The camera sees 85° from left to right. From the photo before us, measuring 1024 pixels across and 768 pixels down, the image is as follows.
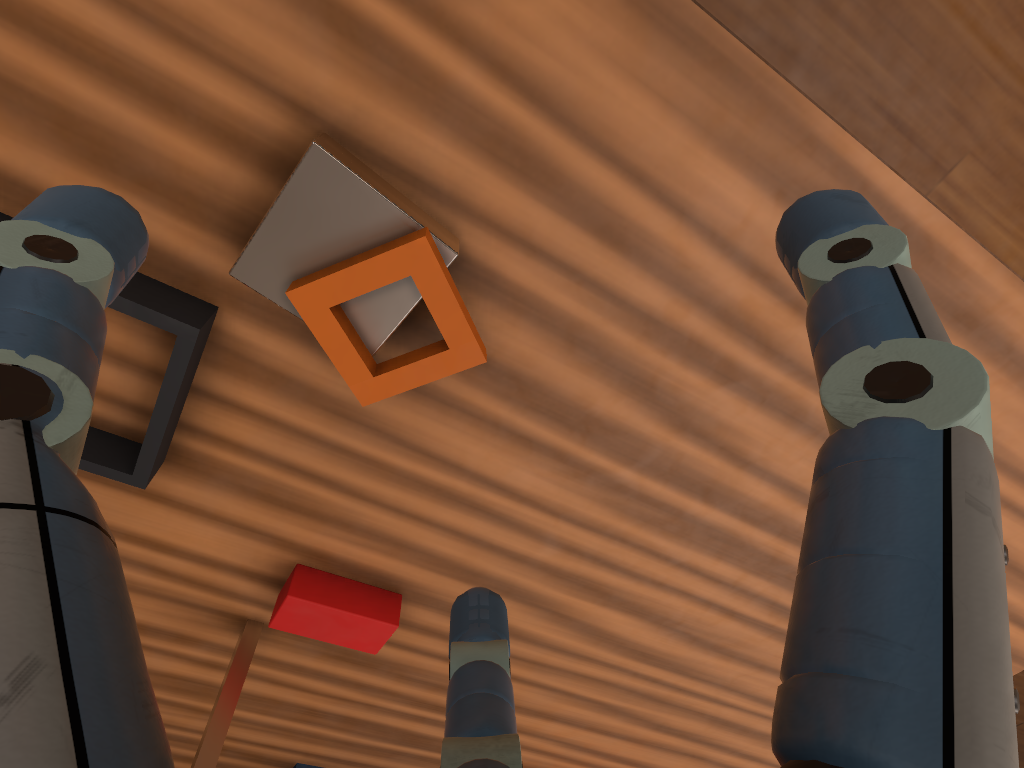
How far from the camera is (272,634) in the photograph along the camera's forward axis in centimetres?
64.7

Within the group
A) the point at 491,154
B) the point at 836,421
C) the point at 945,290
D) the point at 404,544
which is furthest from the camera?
the point at 404,544

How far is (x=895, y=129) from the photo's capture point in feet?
3.90

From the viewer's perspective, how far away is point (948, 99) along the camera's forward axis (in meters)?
1.16

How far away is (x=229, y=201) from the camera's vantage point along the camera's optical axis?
373 mm

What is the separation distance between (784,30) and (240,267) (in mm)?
1166

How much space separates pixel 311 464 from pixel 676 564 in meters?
0.40

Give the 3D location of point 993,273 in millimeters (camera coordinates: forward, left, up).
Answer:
(438, -378, 87)

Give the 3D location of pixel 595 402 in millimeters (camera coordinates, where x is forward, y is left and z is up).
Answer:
(486, -73, -16)

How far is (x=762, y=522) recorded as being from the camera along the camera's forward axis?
0.59 metres

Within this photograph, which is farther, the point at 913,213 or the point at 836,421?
the point at 913,213

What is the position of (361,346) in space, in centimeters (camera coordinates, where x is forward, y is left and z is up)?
(39.9, 10.8, 2.7)

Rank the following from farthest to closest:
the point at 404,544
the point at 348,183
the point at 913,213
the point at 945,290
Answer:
the point at 404,544, the point at 945,290, the point at 913,213, the point at 348,183

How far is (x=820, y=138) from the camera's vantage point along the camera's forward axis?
373 millimetres

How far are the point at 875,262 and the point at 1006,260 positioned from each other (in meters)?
1.76

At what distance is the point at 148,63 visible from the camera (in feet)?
1.07

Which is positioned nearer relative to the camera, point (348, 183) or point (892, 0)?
point (348, 183)

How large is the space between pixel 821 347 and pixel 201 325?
0.41m

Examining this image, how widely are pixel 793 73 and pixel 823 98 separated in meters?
0.09

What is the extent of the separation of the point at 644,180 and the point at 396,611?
490mm

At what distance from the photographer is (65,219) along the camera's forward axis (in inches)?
3.56

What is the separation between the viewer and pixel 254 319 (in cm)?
42.3

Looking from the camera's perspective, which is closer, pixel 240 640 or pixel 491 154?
pixel 491 154
